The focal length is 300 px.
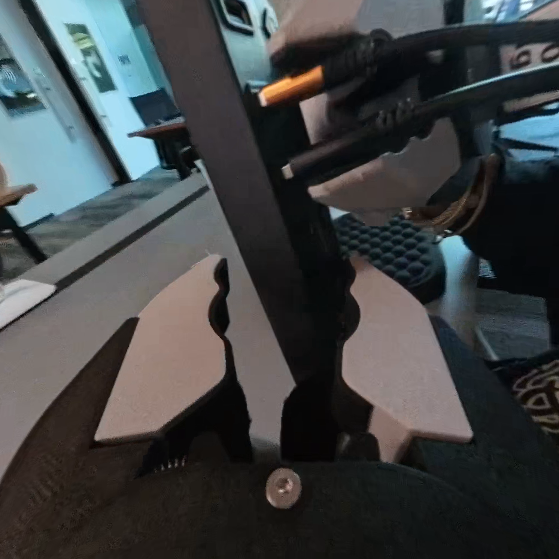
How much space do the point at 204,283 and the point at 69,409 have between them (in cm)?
5.2

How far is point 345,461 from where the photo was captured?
56 mm

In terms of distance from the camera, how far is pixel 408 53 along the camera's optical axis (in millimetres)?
83

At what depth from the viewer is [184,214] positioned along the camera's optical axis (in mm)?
644

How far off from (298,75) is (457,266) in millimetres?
277

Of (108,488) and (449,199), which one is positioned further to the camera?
(449,199)

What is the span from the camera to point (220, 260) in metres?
0.119

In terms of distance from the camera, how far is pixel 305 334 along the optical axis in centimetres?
11.8

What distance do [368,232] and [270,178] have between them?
282 millimetres

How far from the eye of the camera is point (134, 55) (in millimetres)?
4873

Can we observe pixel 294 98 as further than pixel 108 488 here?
Yes

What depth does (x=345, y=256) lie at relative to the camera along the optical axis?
1.063ft

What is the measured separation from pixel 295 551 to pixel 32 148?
5.247 m

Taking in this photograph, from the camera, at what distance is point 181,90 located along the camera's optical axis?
0.279ft

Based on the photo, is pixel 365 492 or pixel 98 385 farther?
pixel 98 385

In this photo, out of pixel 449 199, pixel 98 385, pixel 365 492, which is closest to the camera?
pixel 365 492

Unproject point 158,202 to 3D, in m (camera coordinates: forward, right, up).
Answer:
(0.772, -0.305, 0.195)

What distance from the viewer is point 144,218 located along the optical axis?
694 millimetres

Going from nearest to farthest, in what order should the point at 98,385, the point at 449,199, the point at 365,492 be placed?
the point at 365,492 → the point at 98,385 → the point at 449,199

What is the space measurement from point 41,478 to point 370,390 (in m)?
0.066

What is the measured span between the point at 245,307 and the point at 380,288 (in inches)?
9.47

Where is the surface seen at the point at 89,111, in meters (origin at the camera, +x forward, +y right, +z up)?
(4.430, -2.725, 2.431)

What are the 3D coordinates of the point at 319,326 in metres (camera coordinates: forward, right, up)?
(0.115, 0.016, -0.018)
